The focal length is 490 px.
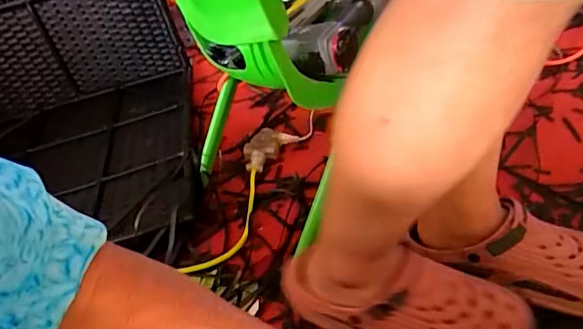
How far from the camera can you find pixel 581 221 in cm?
74.5

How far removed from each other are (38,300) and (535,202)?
0.730 m

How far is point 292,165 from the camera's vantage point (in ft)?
3.202

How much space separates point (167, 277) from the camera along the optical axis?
294 mm

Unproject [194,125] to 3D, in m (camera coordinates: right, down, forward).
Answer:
(-0.237, -0.095, 1.209)

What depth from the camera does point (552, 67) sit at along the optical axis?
1.021 meters

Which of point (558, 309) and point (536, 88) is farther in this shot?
point (536, 88)

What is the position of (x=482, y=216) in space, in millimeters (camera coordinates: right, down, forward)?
(239, 65, 615)

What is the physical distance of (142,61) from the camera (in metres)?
1.349

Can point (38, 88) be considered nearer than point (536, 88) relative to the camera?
No

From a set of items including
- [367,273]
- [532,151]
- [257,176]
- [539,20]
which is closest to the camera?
[539,20]

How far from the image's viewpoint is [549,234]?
2.112 ft

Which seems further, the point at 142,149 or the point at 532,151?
the point at 142,149

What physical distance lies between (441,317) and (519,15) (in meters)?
0.408

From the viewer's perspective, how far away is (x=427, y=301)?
23.21 inches

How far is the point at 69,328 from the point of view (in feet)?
0.882

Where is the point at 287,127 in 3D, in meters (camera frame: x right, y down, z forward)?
(-0.009, -0.081, 1.065)

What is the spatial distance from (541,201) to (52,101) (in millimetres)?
1275

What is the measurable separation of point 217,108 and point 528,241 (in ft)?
1.926

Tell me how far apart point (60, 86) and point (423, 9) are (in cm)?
130.0

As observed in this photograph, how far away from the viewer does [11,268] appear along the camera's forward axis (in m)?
0.229

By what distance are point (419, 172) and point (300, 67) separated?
0.293 m

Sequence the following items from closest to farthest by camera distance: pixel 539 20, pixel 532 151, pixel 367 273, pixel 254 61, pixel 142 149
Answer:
pixel 539 20 < pixel 367 273 < pixel 254 61 < pixel 532 151 < pixel 142 149
